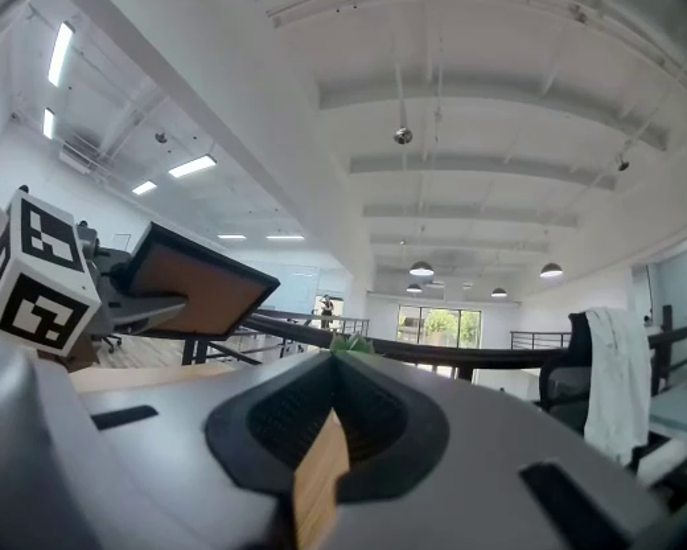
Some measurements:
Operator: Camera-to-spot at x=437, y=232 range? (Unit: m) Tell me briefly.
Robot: Estimated at 4.79 metres.
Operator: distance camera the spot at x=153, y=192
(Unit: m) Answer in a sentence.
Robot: It's roughly 3.91 metres from the lens.
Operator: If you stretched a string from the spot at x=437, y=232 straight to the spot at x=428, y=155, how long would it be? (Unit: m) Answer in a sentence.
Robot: I'd say 2.39 metres.
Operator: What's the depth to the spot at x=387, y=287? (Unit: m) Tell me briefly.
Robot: Estimated at 6.29 metres.
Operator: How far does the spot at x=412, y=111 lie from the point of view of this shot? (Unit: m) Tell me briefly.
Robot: Approximately 2.04 metres.
